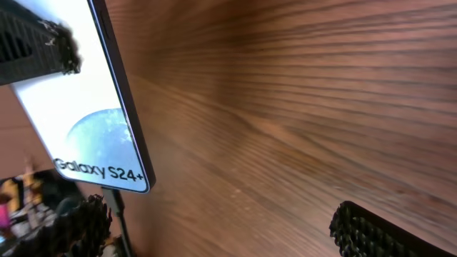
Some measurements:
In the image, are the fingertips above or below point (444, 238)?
above

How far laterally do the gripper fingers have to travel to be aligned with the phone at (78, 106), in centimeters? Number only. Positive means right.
-7.6

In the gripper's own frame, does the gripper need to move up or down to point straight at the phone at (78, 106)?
up

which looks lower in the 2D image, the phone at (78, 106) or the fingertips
the fingertips

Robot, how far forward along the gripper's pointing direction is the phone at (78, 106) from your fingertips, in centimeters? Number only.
4.0

